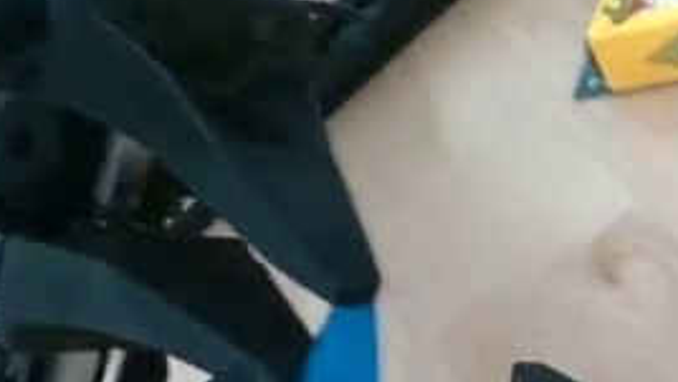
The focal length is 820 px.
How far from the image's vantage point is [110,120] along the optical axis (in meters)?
0.159

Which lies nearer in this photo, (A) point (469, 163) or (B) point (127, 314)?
(B) point (127, 314)

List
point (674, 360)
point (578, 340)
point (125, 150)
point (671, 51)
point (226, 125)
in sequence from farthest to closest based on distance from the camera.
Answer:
point (671, 51) > point (578, 340) > point (674, 360) > point (125, 150) > point (226, 125)

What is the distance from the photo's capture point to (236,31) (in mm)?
175

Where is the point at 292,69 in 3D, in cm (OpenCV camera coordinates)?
(-1.1, -2.7, 18.5)

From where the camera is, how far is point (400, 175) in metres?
0.408

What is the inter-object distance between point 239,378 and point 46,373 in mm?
123

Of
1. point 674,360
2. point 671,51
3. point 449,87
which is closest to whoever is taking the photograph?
point 674,360

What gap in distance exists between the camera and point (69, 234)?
0.593ft

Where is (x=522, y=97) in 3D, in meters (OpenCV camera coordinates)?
(0.084, -0.042, 0.383)

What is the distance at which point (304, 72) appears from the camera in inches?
7.34

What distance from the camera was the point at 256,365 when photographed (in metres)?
0.142

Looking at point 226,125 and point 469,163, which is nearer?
point 226,125

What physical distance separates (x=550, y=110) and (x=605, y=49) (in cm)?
4.3

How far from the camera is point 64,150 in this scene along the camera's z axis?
0.185 metres

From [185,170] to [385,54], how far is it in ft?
1.111

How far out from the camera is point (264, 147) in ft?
0.509

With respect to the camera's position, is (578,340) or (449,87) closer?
(578,340)

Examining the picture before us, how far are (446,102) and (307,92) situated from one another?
0.248 metres

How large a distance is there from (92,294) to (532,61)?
0.914 ft

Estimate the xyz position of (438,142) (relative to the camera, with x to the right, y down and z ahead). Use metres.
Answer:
(0.048, -0.023, 0.406)

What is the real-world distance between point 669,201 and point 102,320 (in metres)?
0.210

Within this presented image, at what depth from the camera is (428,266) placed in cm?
35.7
